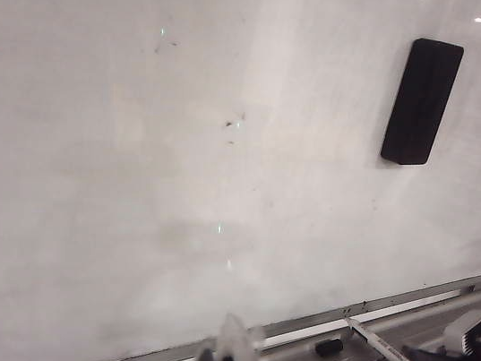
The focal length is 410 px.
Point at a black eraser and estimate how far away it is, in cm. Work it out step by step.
Pixel: (423, 102)
Edges: (397, 95), (444, 109)
Size in pixels = sqrt((444 - 397)^2 + (109 - 95)^2) = 49 px
Actual size ≈ 5.3 cm
Distance from the camera = focal length * actual size / size in pixels = 410 * 5.3 / 49 = 44.3 cm
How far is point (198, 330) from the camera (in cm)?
40.6
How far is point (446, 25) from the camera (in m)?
0.419
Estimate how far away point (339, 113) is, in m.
0.388
